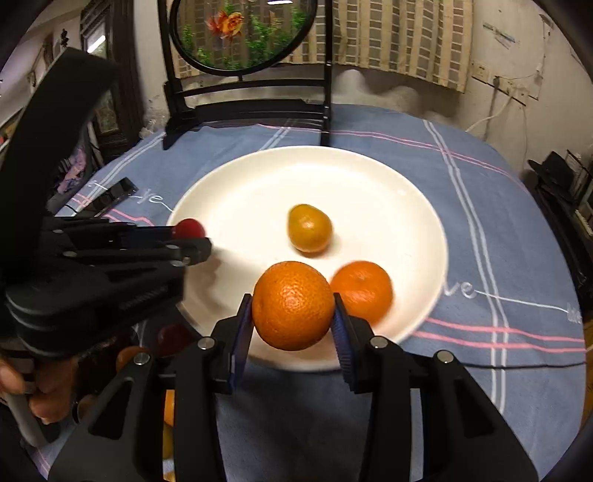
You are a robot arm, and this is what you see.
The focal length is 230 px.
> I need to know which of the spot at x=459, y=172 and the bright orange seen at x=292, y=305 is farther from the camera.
spot at x=459, y=172
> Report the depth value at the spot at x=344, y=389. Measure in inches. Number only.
4.9
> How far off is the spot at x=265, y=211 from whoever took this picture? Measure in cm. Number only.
23.8
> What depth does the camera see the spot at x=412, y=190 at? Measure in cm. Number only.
21.2
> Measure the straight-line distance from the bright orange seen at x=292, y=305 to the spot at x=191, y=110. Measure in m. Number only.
0.518
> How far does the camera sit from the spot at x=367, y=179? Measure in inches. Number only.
9.7
